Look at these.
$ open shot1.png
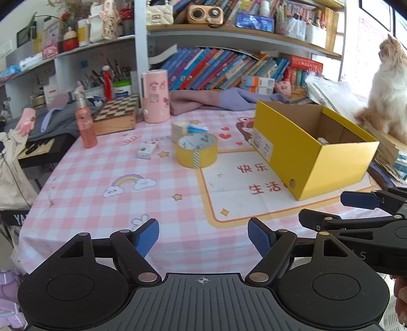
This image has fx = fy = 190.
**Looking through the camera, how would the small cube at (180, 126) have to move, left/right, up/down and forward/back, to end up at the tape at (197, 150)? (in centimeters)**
4.2 right, 6.3 down, 6.5 back

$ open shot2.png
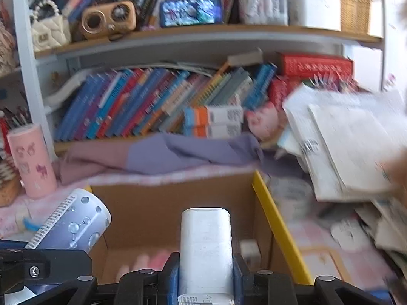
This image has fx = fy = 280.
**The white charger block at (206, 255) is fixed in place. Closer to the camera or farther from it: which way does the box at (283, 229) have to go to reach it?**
closer

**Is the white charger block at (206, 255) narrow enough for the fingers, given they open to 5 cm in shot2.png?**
yes

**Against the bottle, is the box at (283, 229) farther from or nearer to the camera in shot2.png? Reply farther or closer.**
farther

